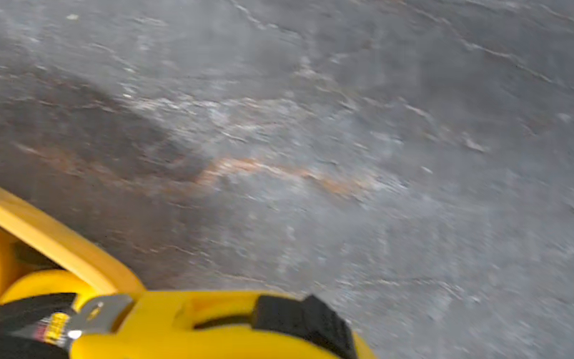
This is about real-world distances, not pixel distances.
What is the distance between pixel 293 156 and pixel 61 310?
12.6 cm

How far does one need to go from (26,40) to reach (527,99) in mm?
248

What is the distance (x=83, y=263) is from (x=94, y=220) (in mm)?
69

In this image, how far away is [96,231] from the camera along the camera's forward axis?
235 mm

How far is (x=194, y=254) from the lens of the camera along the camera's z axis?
0.775 feet

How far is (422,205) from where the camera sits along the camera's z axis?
0.791ft

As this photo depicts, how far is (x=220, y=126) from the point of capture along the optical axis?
0.24 metres

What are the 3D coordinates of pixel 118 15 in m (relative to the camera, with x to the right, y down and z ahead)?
(-0.085, -0.075, 0.237)

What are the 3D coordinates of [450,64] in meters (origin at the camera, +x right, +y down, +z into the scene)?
(0.077, -0.051, 0.243)

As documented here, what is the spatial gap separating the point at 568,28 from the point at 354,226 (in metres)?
0.13

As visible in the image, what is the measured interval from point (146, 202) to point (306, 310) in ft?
0.56

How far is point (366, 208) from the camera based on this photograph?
0.787ft

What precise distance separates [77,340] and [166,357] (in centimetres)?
1.5

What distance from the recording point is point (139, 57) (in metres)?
0.24

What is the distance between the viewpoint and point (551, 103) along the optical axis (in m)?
0.24

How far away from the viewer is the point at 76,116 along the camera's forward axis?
0.771ft

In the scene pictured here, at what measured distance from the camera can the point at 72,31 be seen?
236 millimetres

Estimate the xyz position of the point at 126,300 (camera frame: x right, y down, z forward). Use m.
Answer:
(-0.029, 0.020, 0.082)
